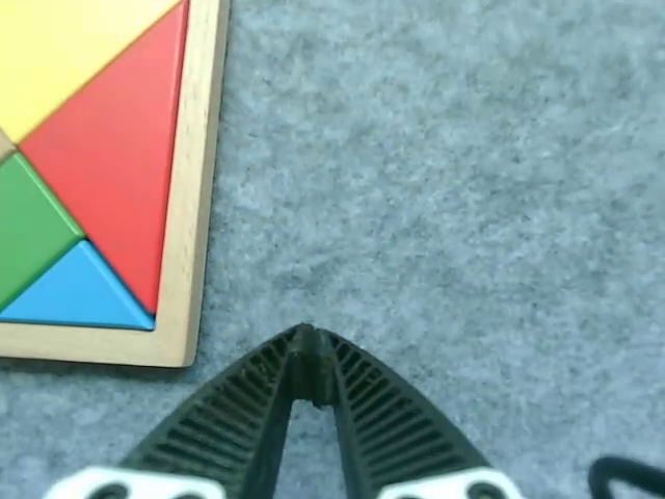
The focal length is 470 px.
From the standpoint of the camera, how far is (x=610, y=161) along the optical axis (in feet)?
0.447

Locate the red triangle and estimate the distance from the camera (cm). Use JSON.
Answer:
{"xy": [114, 156], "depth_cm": 14.0}

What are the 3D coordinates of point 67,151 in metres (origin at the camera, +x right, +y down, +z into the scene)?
(-0.083, -0.030, 0.142)

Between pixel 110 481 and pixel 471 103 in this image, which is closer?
pixel 110 481

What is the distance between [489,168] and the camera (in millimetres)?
139

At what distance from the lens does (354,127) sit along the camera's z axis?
14.4 cm

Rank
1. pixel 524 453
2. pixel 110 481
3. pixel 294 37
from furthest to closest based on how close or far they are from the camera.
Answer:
pixel 294 37, pixel 524 453, pixel 110 481

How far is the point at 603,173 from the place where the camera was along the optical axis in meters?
0.136

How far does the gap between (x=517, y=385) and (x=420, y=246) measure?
0.153 feet

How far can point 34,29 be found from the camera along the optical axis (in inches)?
5.86

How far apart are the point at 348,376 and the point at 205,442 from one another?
33mm

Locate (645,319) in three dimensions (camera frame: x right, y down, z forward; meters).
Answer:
(0.083, 0.019, 0.129)

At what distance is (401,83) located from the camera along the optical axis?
0.477 ft

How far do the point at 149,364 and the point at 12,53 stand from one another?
10.9 centimetres

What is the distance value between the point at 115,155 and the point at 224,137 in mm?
32

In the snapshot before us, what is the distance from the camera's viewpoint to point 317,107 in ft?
0.480

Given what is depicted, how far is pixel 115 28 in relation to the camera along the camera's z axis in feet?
0.480

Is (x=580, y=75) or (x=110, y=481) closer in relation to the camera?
(x=110, y=481)
